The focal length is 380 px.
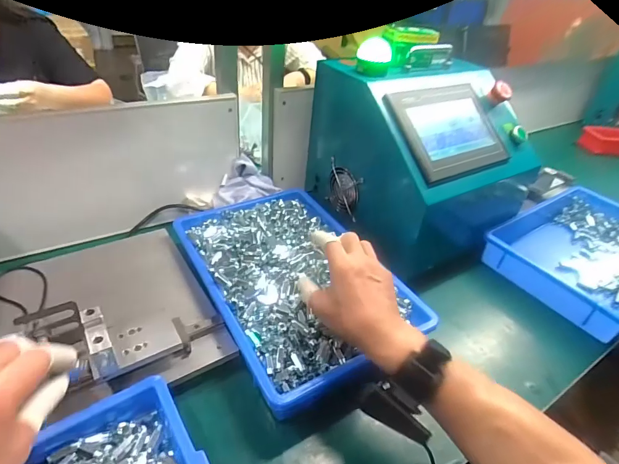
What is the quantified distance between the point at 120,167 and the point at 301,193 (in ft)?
1.000

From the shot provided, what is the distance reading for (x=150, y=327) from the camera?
17.85 inches

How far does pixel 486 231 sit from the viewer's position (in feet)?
2.242

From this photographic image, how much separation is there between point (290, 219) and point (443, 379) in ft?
1.109

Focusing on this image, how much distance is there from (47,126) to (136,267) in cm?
23.0

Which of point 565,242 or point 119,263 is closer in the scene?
point 119,263

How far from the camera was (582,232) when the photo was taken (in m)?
0.785

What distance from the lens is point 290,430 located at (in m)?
0.428

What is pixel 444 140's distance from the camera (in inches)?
22.47

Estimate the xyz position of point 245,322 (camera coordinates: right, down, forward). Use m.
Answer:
(-0.080, 0.113, 0.477)

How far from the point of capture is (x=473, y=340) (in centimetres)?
55.8

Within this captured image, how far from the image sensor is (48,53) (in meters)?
1.060

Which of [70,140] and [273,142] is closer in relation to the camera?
[70,140]

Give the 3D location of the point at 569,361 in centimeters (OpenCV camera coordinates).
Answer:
(42.1, 21.1, 62.2)

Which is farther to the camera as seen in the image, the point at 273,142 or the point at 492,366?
the point at 273,142

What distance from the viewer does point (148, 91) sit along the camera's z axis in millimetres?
977

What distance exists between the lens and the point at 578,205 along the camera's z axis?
32.36 inches

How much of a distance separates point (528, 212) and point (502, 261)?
151 mm

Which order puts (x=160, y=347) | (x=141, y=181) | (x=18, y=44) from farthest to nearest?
(x=18, y=44), (x=141, y=181), (x=160, y=347)

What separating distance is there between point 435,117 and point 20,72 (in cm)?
109.0

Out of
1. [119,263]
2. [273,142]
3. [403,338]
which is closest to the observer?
[403,338]

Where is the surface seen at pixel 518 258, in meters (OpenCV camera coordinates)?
(0.340, 0.043, 0.624)

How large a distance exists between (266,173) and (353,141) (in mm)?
184
